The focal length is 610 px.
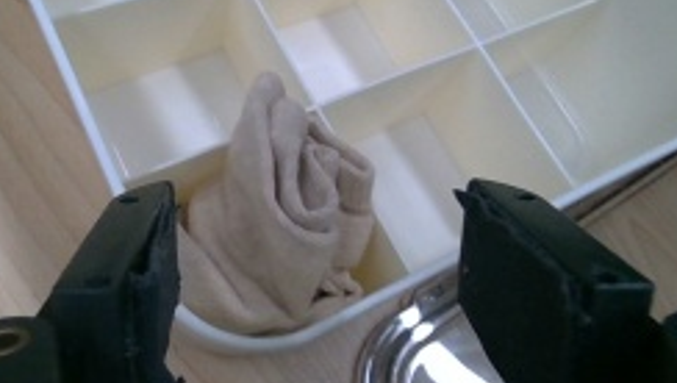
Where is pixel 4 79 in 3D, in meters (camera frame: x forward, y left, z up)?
(0.212, 0.125, 0.042)

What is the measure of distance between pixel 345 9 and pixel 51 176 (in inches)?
5.44

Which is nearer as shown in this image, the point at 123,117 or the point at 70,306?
the point at 70,306

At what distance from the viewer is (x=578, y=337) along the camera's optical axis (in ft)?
0.244

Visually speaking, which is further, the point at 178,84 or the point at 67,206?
the point at 178,84

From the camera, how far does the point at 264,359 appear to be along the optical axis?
0.203 m

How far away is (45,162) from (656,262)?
23.8cm

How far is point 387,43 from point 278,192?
0.117 m

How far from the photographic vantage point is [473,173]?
23.7 centimetres

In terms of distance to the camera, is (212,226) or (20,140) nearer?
(212,226)

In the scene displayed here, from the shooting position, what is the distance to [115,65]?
208 mm

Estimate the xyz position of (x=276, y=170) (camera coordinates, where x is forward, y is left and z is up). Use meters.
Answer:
(0.160, 0.017, 0.006)

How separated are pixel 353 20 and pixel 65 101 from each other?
0.402 ft

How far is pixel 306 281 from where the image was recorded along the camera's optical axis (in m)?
0.164

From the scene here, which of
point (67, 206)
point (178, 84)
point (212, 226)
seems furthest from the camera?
point (178, 84)

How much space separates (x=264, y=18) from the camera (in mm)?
193

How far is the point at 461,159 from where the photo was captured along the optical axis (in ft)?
0.788

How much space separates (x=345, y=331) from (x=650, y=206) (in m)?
0.140

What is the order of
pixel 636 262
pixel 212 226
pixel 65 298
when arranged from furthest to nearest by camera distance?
pixel 636 262
pixel 212 226
pixel 65 298

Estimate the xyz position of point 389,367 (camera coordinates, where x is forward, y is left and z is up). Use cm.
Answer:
(20.9, -1.7, -6.0)

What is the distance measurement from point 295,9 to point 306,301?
12.6cm

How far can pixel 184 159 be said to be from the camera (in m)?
0.166

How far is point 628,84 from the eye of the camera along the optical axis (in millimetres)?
241
